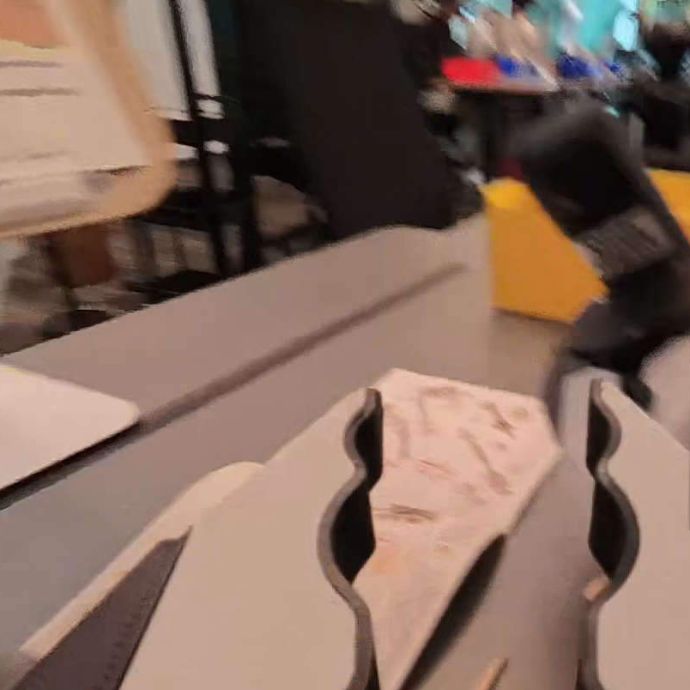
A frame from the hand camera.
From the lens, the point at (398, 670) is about 24 cm away.
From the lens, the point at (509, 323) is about 60 cm away.
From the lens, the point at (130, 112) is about 44 cm away.
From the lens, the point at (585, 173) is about 28 cm away.
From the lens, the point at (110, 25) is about 44 cm away.
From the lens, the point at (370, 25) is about 126 cm away.
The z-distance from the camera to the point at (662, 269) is 31 cm.
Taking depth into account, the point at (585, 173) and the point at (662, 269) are 7 cm apart.
